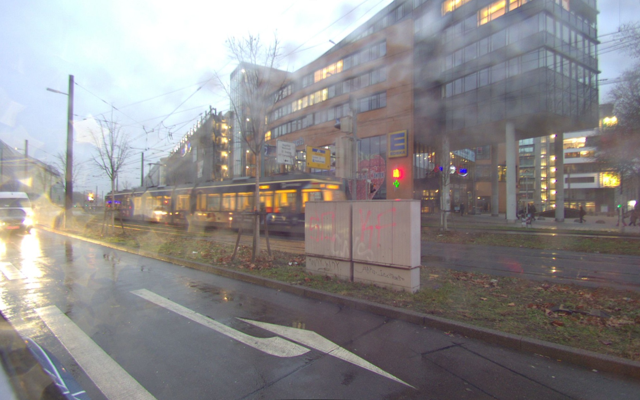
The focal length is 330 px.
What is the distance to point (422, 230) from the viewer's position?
520 centimetres

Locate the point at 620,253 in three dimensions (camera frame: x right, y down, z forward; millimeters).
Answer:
(10679, 1864, 11615)

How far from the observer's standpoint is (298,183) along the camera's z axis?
56.5ft

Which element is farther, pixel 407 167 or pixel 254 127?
pixel 407 167

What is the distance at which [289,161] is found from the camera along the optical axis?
3095 centimetres

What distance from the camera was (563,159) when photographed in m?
37.0

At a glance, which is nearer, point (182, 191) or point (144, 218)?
point (182, 191)

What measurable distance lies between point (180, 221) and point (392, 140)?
2580cm

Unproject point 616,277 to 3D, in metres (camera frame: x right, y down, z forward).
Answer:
(6.69, 1.70, 7.38)

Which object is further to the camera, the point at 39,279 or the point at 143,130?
the point at 143,130

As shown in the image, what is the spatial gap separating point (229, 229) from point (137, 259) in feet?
39.3

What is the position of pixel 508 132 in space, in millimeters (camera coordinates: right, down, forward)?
(18863, -6327, 32410)

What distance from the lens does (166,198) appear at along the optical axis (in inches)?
1103

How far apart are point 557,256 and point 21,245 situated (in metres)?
25.4

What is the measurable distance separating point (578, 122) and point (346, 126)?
3574 cm

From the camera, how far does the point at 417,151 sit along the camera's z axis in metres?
50.3

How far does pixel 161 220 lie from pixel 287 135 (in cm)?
3188

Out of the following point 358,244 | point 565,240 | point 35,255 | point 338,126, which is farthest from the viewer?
point 565,240

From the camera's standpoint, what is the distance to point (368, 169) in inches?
355

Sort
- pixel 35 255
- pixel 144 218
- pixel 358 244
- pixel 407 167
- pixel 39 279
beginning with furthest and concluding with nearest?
pixel 407 167 > pixel 144 218 > pixel 35 255 > pixel 39 279 > pixel 358 244

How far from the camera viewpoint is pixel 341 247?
6126mm

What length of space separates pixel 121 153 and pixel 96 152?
1050 millimetres

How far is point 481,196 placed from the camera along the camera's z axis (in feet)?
214
